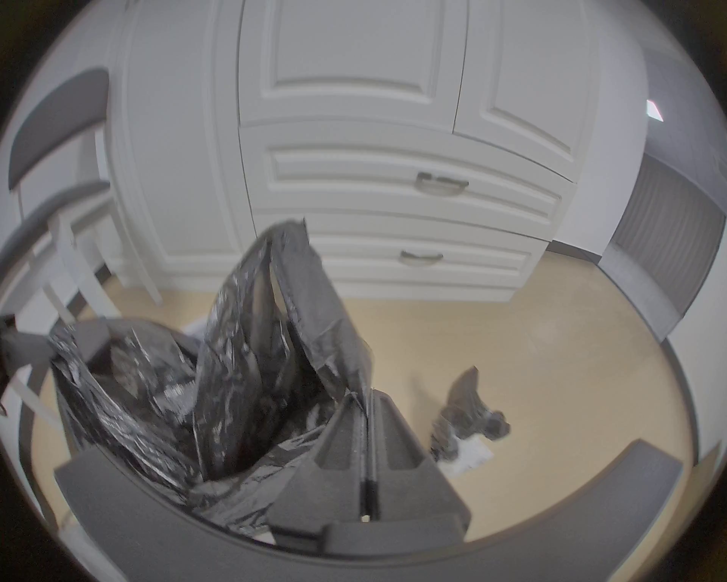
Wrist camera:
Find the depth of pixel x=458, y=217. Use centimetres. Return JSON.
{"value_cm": 40.0}
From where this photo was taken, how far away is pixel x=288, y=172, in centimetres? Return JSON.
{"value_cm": 32.9}
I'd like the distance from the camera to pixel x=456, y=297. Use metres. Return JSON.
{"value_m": 0.584}
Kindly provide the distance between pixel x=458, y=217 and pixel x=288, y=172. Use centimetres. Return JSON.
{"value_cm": 37.1}
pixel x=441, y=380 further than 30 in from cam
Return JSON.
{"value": false}
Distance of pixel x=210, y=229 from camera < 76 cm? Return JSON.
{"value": true}
